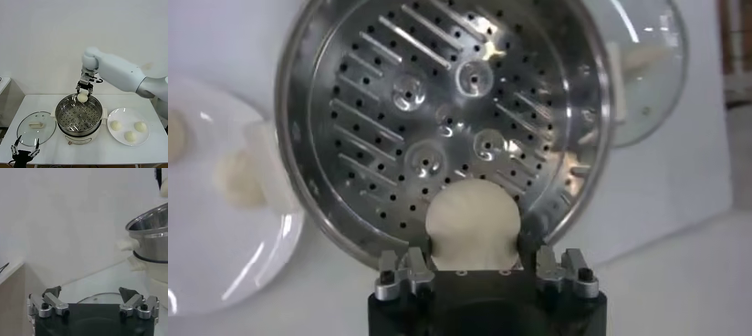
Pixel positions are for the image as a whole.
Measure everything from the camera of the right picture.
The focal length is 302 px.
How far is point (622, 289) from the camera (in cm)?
48.9
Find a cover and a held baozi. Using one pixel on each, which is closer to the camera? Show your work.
Cover: at (644, 63), depth ≈ 46.0 cm
Held baozi: at (472, 223), depth ≈ 23.2 cm
Depths: 23.2 < 46.0
Closer: held baozi
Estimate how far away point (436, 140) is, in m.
0.328
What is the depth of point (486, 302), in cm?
13.1
